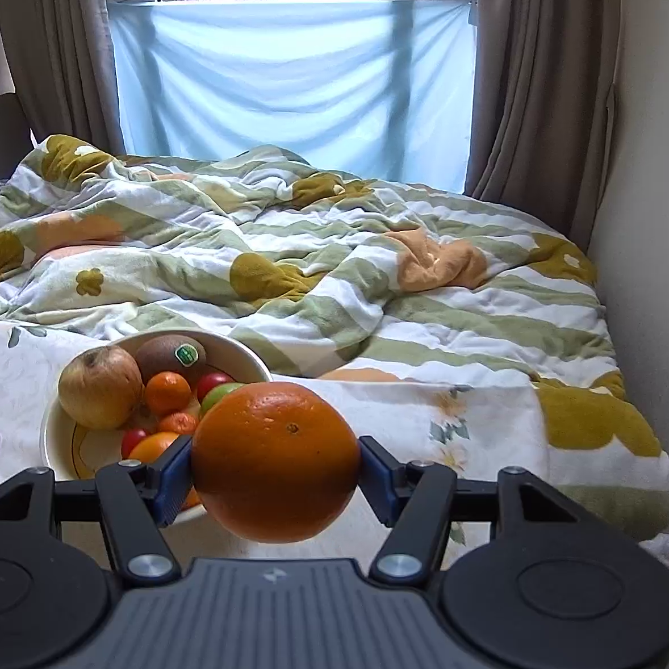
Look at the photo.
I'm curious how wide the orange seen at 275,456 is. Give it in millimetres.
50
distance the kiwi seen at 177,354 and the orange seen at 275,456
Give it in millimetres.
250
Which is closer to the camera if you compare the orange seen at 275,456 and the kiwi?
orange
